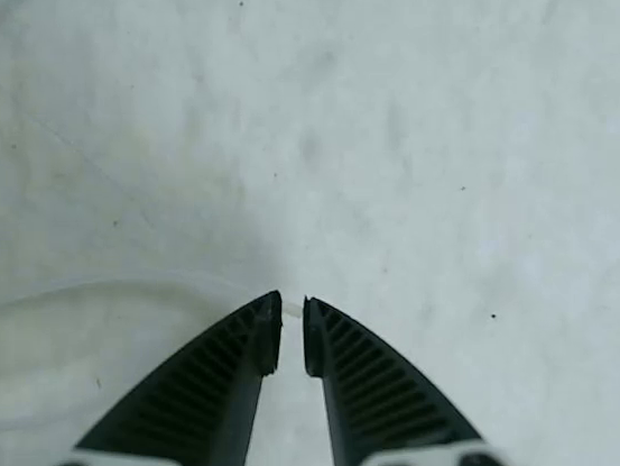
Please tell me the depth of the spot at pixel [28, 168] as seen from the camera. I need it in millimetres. 159 mm
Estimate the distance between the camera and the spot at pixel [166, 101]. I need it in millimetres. 164 mm
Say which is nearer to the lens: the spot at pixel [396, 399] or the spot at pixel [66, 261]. the spot at pixel [396, 399]
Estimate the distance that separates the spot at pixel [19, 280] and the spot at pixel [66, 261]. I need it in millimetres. 15 mm
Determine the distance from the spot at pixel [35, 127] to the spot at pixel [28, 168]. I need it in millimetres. 13 mm
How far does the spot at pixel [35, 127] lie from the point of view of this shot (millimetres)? 159 mm
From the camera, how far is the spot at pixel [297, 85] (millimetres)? 171 mm
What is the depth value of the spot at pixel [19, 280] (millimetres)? 160 mm
